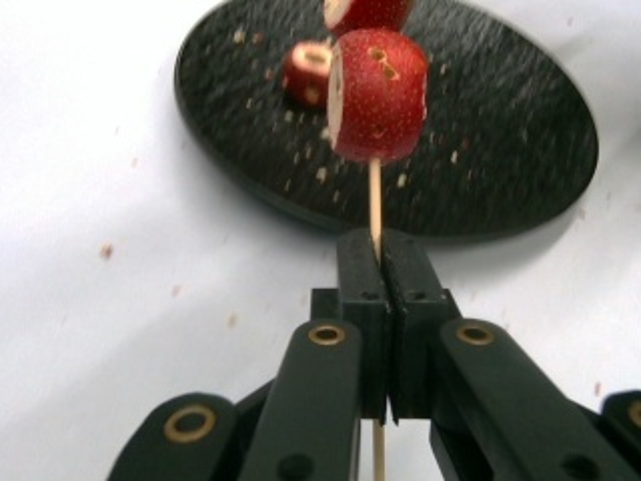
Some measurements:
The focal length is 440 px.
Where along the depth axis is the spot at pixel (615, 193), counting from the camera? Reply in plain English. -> The spot at pixel (615, 193) sits about 21.8 cm away.
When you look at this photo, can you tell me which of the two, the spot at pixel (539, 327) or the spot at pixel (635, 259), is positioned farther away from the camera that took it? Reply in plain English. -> I'd go with the spot at pixel (635, 259).
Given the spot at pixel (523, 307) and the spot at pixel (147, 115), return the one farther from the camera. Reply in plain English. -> The spot at pixel (147, 115) is the farther one.
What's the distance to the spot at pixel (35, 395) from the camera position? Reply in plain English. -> It's about 13.5 cm away.
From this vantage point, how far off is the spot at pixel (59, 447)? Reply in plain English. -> 12.7 cm.
